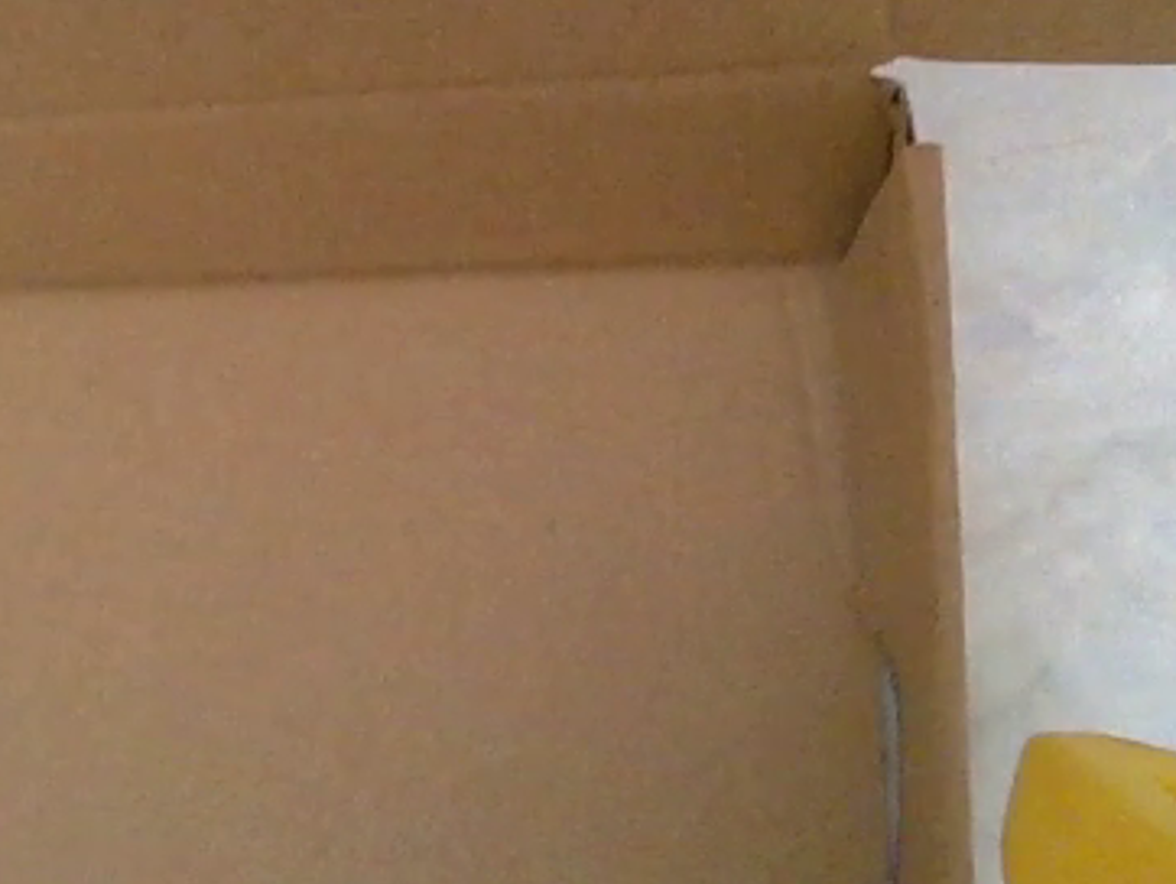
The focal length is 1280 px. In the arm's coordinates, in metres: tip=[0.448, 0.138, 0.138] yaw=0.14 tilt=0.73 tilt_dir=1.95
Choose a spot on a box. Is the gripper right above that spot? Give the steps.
Box: at (199, 173)
Spot straight below the gripper: (641, 715)
Error right in the image ≈ -0.059 m
Error up in the image ≈ 0.081 m
Image right, in the arm's axes = (cos(yaw), sin(yaw)) = (cos(0.14), sin(0.14)) = (0.990, 0.140)
Image up, in the arm's axes = (-sin(yaw), cos(yaw)) = (-0.140, 0.990)
Move = error right × image right + error up × image up = -0.059 × (0.990, 0.140) + 0.081 × (-0.140, 0.990) = (-0.070, 0.072) m
New position = tip + move = (0.448, 0.138) + (-0.070, 0.072) = (0.378, 0.210) m
Distance to move = √((-0.070)² + 0.072²) = 0.100 m
Lined up (within 0.02 m)? 0.100 ≥ 0.02, so no
